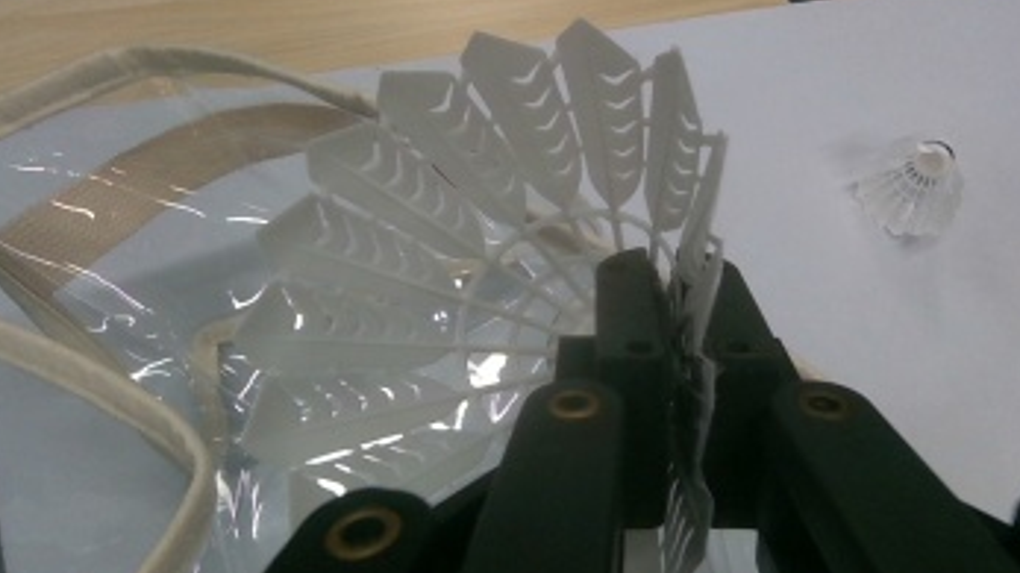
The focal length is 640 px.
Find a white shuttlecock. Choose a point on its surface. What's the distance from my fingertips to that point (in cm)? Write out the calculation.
Where the fingertips would meet: pixel (654, 306), depth ≈ 11.4 cm
White shuttlecock: pixel (909, 195), depth ≈ 43.5 cm
Forward = object depth - fingertip depth = 43.5 - 11.4 = 32.1 cm
Right of the fingertips ≈ 20.2 cm
Down from the fingertips ≈ -5.5 cm
Straight-line distance = √(forward² + right² + down²) = √(32.1² + 20.2² + (-5.5)²) = 38.3 cm
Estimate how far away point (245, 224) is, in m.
0.32
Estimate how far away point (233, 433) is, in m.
0.28
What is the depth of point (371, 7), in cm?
40.0
